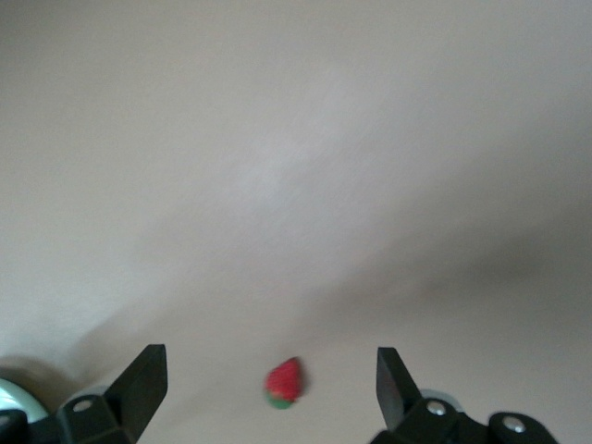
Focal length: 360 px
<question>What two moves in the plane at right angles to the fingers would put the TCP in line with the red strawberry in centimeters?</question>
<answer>right: 0.0 centimeters, then down: 9.3 centimeters</answer>
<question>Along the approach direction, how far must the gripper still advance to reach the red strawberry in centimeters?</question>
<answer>13.7 centimeters</answer>
